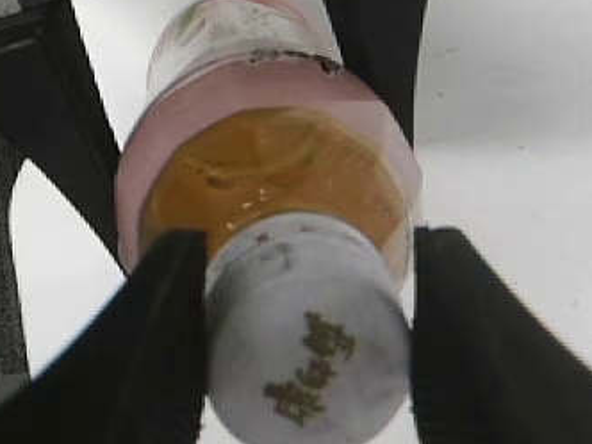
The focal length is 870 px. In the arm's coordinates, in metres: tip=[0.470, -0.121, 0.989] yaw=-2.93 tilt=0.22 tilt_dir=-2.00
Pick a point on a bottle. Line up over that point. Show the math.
Bottle: at (264, 147)
Going straight down, the gripper lands at: (313, 296)
Offset right in the image ≈ -0.003 m
Offset up in the image ≈ 0.011 m
Image right, in the arm's axes = (cos(yaw), sin(yaw)) = (cos(-2.93), sin(-2.93)) = (-0.978, -0.210)
Image up, in the arm's axes = (-sin(yaw), cos(yaw)) = (0.210, -0.978)
Move = offset right × image right + offset up × image up = -0.003 × (-0.978, -0.210) + 0.011 × (0.210, -0.978) = (0.005, -0.010) m
Target = tip + move = (0.470, -0.121) + (0.005, -0.010) = (0.475, -0.131) m
Distance to move = √(0.005² + (-0.010)²) = 0.011 m
Lined up already (within 0.02 m)? 0.011 < 0.02, so yes
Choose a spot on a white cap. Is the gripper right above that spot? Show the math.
White cap: at (305, 361)
Going straight down, the gripper lands at: (313, 296)
Offset right in the image ≈ -0.002 m
Offset up in the image ≈ -0.007 m
Image right, in the arm's axes = (cos(yaw), sin(yaw)) = (cos(-2.93), sin(-2.93)) = (-0.978, -0.210)
Image up, in the arm's axes = (-sin(yaw), cos(yaw)) = (0.210, -0.978)
Move = offset right × image right + offset up × image up = -0.002 × (-0.978, -0.210) + (-0.007) × (0.210, -0.978) = (0.000, 0.007) m
Target = tip + move = (0.470, -0.121) + (0.000, 0.007) = (0.470, -0.114) m
Distance to move = √(0.000² + 0.007²) = 0.007 m
Lined up (within 0.02 m)? 0.007 < 0.02, so yes
